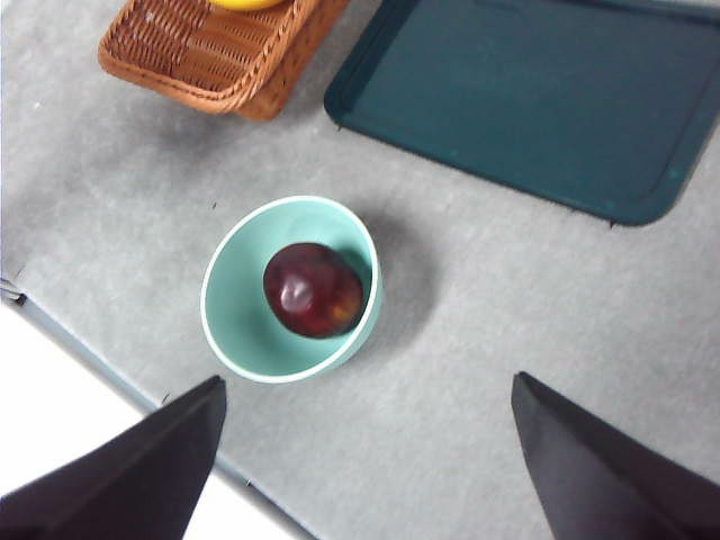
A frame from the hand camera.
lateral gap from the jaws to the dark maroon plum: 3 cm to the left.
required lateral move for the bowl @ (245,336): Left.
end effector line-up move for the basket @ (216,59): 14 cm to the left, then 8 cm up.
offset to the dark green tray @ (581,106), gripper frame: 14 cm to the right, then 5 cm up, then 25 cm forward.
the dark maroon plum ahead of fingertips along the gripper's axis: 17 cm.
